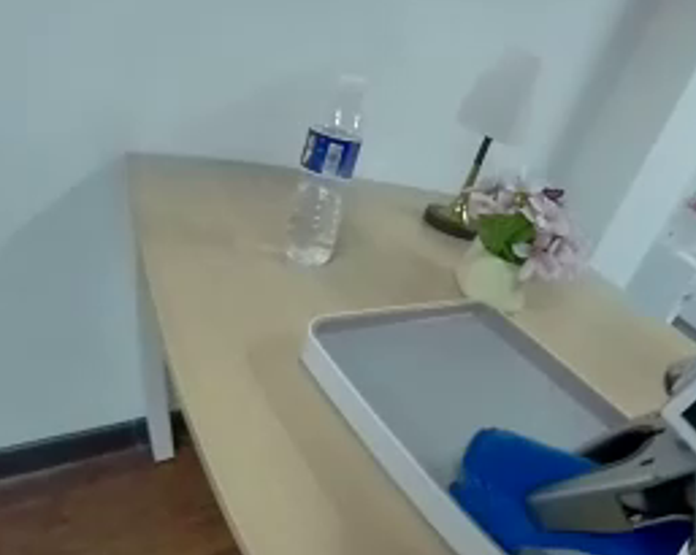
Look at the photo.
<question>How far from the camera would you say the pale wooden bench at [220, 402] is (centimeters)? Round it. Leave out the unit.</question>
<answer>31</answer>
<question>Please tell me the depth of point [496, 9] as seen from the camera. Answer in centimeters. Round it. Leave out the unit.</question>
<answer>91</answer>
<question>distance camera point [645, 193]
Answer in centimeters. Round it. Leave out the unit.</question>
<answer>125</answer>
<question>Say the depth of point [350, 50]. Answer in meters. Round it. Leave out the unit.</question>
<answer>0.85</answer>
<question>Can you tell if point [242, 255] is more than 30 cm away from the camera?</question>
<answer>yes</answer>
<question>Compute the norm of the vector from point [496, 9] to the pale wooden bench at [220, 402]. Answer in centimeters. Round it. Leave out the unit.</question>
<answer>105</answer>
